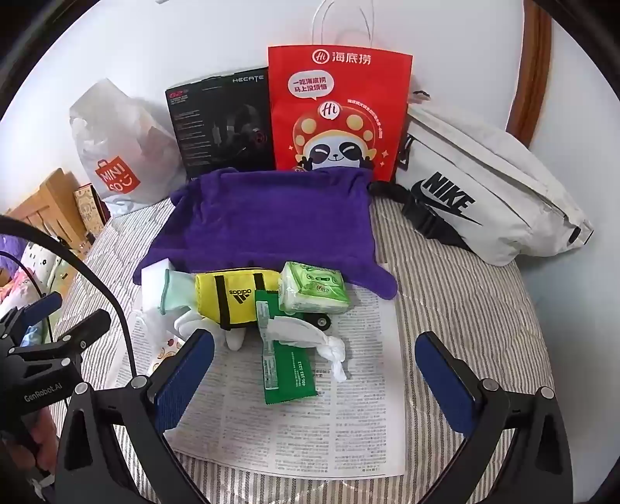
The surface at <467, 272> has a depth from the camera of 32.2 cm.
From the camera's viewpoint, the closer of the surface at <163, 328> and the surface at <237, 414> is the surface at <237, 414>.
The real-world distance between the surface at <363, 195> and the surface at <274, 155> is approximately 18.7 cm.
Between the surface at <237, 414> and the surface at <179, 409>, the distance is 17.7 cm.
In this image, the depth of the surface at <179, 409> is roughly 6.3 cm.
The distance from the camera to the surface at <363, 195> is 37.6 cm.
